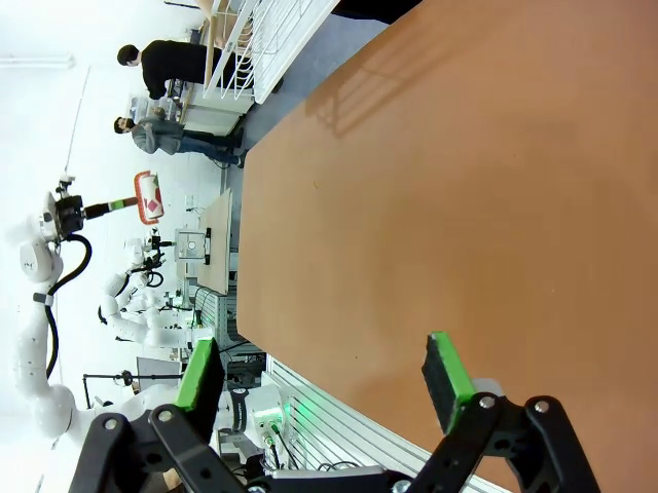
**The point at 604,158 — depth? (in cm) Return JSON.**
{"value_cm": 24.4}

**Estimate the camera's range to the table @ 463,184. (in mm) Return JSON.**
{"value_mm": 400}

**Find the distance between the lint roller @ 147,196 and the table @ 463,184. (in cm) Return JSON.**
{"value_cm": 77.4}

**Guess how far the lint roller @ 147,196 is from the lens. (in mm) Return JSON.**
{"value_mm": 864}

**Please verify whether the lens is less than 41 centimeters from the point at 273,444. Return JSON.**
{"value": false}

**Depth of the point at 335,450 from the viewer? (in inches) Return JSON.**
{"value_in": 28.7}

